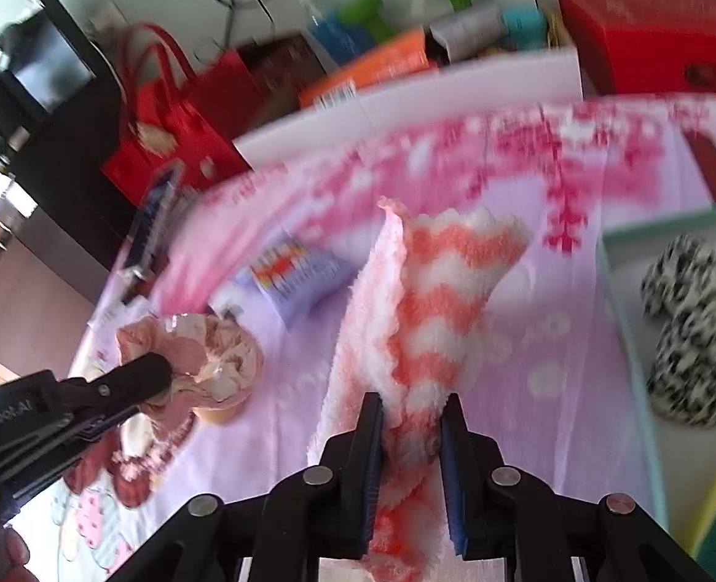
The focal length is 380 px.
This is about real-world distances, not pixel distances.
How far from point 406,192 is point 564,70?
0.20 meters

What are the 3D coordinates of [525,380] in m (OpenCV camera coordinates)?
(0.079, 0.042, 0.163)

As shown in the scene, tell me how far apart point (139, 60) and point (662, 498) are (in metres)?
0.76

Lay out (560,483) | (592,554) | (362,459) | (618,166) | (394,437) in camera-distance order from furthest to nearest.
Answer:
(618,166) → (560,483) → (394,437) → (362,459) → (592,554)

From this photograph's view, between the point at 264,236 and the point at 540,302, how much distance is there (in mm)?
246

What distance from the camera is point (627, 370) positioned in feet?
0.46

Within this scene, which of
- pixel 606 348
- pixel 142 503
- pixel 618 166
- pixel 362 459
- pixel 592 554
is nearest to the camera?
pixel 592 554

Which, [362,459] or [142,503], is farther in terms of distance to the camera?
[142,503]

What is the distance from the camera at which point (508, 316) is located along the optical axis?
7.35 inches

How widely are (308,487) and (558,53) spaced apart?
0.37m

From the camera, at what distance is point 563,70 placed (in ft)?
0.87

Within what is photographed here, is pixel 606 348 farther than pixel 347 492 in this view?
Yes

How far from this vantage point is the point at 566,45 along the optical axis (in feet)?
0.93

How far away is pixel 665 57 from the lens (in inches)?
9.25

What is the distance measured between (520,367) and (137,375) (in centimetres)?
17.8

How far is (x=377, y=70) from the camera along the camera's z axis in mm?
347

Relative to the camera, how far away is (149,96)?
44.7 cm

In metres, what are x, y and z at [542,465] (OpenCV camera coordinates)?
(0.078, 0.076, 0.137)

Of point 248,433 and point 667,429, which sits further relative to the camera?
point 248,433

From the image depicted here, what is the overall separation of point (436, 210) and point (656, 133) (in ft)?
0.61

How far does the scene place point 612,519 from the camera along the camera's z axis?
0.05m

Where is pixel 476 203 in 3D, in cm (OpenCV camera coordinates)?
(7.9, -6.0, 24.3)

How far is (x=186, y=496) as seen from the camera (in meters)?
0.21
